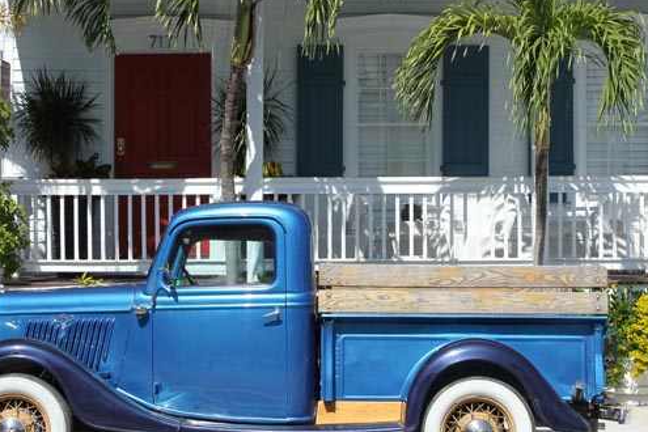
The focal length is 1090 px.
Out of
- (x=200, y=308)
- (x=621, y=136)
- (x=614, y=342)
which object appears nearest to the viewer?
(x=200, y=308)

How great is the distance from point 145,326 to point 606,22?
4878 mm

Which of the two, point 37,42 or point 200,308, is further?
point 37,42

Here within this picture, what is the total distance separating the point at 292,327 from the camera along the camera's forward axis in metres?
7.24

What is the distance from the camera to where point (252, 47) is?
411 inches

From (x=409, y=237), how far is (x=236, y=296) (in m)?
4.57

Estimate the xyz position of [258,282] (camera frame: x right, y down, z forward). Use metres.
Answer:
(-0.44, 0.44, 7.34)

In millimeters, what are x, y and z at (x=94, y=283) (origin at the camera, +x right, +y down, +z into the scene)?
(-2154, 632, 10419)

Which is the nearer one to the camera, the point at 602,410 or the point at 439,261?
the point at 602,410

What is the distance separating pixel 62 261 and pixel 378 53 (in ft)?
14.9

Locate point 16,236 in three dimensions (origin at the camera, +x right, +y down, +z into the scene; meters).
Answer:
(-2.59, 0.17, 9.35)

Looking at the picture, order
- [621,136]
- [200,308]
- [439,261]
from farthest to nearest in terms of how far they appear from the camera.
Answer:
[621,136] → [439,261] → [200,308]

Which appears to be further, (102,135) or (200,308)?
(102,135)

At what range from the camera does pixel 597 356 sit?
23.7 ft

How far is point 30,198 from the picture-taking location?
11.3 m

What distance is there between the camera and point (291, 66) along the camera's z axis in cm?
1329

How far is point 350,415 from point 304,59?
21.6 feet

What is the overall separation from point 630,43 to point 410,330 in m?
3.69

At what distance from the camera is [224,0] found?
12.8 m

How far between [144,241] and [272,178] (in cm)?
145

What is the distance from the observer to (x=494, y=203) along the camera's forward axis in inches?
441

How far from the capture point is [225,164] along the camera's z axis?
10236 mm

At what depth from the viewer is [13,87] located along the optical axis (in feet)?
43.7
